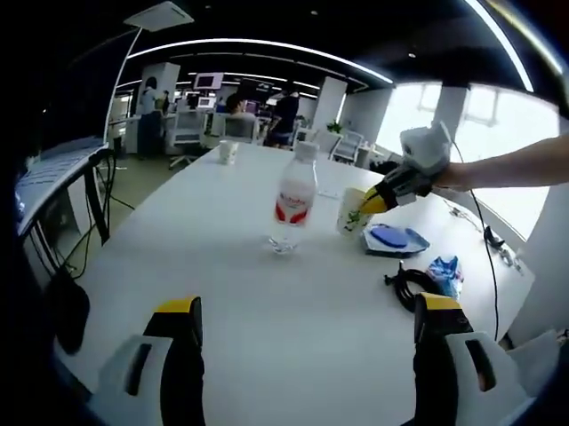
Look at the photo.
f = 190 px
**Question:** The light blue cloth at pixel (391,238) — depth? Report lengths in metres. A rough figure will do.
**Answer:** 0.41m

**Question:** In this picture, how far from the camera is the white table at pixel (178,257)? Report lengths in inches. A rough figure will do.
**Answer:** 9in

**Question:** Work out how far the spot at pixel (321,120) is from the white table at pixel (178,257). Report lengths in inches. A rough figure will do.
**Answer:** 228in

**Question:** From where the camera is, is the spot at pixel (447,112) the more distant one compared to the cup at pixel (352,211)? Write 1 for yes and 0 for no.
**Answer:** 1

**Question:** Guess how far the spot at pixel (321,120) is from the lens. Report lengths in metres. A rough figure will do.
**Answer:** 5.11m

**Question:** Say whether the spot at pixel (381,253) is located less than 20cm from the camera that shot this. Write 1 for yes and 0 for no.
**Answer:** 0

